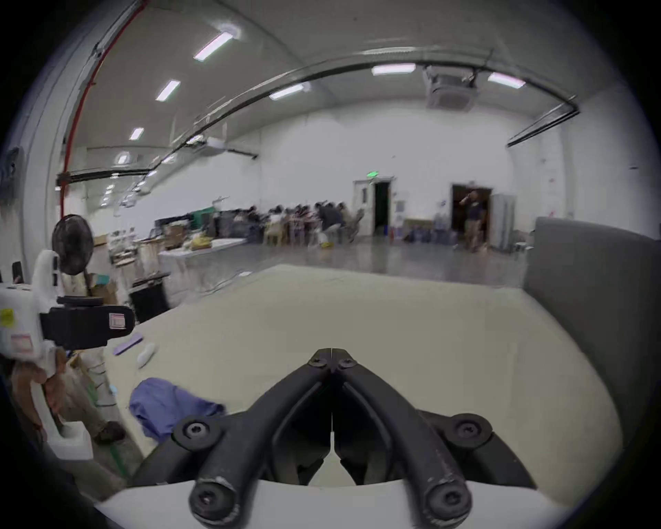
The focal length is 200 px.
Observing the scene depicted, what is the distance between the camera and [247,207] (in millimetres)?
8762

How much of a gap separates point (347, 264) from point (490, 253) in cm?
450.5

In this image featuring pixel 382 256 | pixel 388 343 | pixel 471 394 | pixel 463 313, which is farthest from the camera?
pixel 382 256

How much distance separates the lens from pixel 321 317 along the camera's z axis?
827 mm

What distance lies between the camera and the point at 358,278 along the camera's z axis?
129.0cm

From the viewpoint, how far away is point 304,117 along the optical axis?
21.664 ft

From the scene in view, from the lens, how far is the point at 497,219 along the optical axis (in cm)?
470.6

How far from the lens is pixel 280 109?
601.9cm

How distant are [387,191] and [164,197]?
10.59 meters

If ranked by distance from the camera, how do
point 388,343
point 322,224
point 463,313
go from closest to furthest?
point 388,343 < point 463,313 < point 322,224

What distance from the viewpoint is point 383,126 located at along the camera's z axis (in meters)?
5.73

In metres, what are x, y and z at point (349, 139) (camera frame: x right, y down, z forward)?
(0.710, -4.653, 6.306)

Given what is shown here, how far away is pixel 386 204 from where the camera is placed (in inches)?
263.41

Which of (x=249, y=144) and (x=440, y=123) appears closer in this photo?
(x=440, y=123)

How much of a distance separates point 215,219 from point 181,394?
8172 millimetres

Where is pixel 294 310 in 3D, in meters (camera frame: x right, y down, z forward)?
(-0.169, 0.215, 0.885)

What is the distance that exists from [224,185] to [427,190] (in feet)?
31.54

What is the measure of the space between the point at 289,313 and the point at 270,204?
8347mm

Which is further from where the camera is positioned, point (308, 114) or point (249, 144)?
point (249, 144)

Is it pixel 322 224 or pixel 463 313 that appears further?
pixel 322 224

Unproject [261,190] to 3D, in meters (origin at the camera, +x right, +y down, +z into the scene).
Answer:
(-3.187, -3.400, 8.240)

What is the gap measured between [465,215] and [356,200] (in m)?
4.16

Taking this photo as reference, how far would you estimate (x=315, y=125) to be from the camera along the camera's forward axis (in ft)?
21.54
